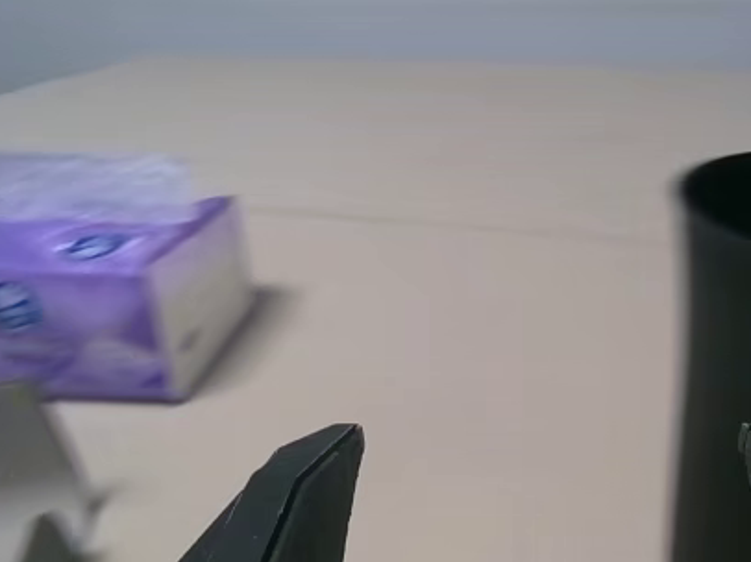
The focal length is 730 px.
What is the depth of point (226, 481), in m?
0.27
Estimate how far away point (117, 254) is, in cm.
29.4
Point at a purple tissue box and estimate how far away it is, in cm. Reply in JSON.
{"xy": [86, 309], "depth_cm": 29.5}
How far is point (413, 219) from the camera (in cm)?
51.4
